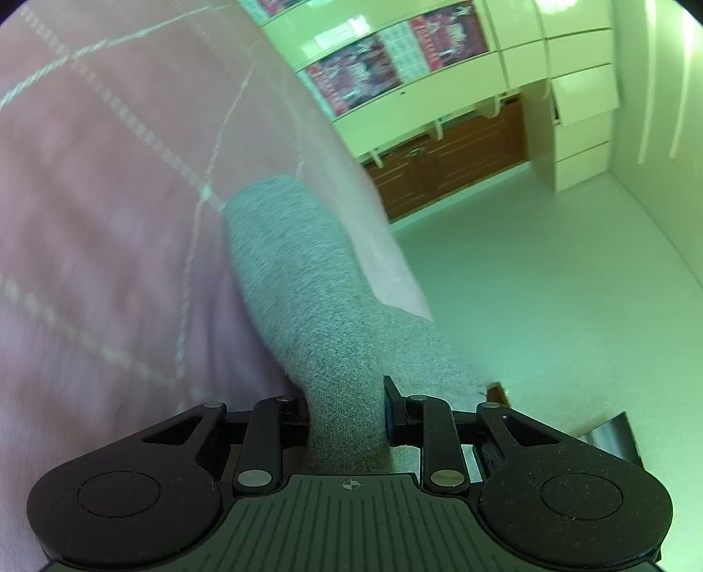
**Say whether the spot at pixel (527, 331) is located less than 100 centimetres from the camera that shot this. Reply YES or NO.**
NO.

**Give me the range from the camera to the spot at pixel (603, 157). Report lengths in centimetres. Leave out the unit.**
224

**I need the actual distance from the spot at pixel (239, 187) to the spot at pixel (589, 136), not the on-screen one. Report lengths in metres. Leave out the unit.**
3.14

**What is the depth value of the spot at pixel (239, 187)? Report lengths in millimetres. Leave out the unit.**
246

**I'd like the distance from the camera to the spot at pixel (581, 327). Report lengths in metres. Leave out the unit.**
2.10

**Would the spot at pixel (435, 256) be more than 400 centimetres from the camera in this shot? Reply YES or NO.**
NO.

